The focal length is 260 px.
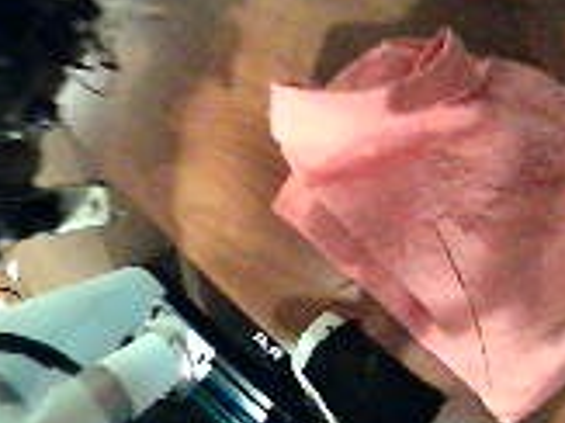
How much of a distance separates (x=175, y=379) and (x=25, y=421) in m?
0.22

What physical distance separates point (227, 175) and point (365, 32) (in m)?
0.18

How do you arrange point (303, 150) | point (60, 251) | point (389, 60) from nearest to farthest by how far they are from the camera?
point (303, 150)
point (389, 60)
point (60, 251)

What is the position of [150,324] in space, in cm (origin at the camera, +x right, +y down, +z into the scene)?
(-20.9, 18.2, 36.2)

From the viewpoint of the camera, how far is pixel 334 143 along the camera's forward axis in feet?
0.48

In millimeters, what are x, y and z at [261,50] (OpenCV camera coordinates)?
(-14, -152, 226)

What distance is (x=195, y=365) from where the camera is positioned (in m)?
0.34

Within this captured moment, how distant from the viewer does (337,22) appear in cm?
20.1

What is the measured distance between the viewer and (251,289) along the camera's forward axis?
0.823 feet

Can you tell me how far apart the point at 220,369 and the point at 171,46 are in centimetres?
43.9

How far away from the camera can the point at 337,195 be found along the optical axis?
15.9 cm

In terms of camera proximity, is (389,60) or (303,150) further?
(389,60)

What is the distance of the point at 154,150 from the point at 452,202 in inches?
11.41

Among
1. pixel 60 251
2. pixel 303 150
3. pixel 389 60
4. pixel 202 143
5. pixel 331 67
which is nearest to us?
pixel 303 150

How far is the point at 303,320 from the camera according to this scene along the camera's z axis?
0.772 feet

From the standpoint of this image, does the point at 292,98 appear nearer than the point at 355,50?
Yes

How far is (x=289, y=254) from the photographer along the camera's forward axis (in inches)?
9.23

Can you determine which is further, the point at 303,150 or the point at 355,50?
the point at 355,50

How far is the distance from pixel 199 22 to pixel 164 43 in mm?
52

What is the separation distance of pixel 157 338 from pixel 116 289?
82.3 centimetres

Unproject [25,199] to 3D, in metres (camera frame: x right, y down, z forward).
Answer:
(-0.145, -0.011, 0.106)

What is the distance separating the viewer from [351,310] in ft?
0.72

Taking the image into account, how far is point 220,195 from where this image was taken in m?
0.25
